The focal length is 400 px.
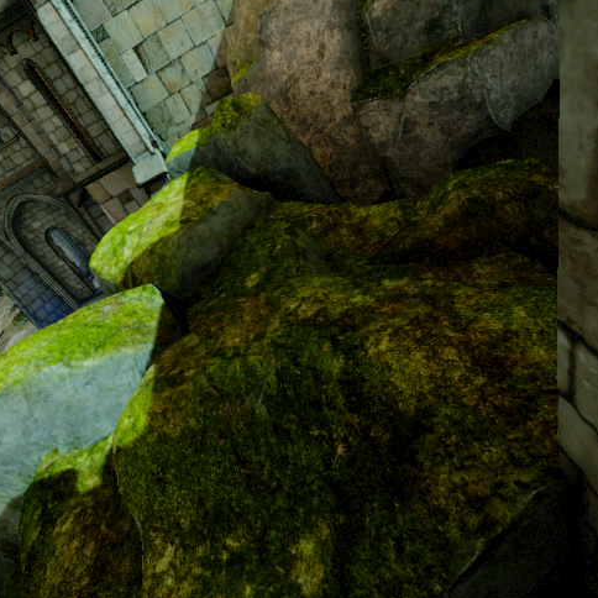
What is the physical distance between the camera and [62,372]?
343 cm

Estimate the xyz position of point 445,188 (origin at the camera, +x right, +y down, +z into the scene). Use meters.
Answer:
(1.46, -1.12, 4.14)

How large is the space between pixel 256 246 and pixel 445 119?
3835 millimetres

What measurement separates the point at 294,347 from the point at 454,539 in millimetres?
1424

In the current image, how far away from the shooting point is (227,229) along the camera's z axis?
5.36 metres

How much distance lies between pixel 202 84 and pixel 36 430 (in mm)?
8886

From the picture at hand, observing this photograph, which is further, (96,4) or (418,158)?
(96,4)

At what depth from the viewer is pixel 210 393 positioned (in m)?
2.78

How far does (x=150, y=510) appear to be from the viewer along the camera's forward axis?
2.47 metres

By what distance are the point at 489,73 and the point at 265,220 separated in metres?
3.98

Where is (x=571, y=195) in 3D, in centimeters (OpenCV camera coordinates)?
(59, -22, 91)

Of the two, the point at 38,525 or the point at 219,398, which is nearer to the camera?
the point at 219,398

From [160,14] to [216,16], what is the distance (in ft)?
4.09

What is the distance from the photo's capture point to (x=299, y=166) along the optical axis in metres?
6.63

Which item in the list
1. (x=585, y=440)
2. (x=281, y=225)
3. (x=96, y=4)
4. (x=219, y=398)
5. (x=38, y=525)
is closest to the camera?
(x=585, y=440)

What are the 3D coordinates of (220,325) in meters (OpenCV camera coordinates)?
(-0.71, 0.24, 3.46)

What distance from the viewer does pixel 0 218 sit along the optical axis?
12.3m

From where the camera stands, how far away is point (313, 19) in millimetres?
6604

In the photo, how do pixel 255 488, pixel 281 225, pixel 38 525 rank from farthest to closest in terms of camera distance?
pixel 281 225
pixel 38 525
pixel 255 488

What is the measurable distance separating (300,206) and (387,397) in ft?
13.2

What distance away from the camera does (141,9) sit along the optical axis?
8.54m

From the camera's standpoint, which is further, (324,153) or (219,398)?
(324,153)

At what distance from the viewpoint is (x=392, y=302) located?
2814 mm
